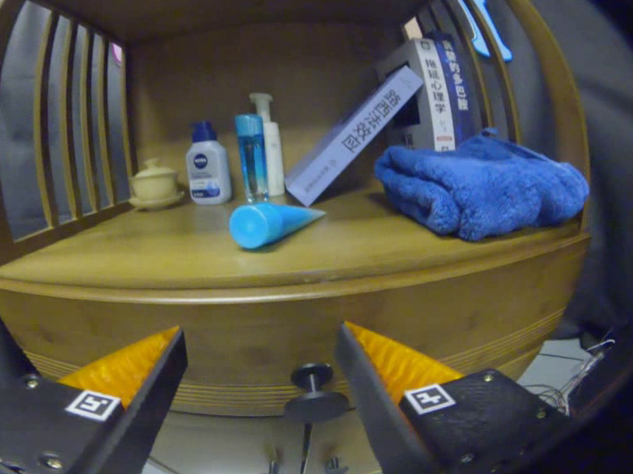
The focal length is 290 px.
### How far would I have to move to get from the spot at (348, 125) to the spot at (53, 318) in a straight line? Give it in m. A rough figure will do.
0.36 meters.

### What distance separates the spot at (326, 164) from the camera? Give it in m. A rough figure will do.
0.33 meters.

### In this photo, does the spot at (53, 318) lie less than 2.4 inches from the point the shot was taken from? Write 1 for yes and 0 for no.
0

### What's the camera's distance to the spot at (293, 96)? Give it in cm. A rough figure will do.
44 centimeters.

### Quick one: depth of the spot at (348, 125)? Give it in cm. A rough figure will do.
32 centimeters.

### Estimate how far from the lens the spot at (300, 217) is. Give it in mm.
241 millimeters.

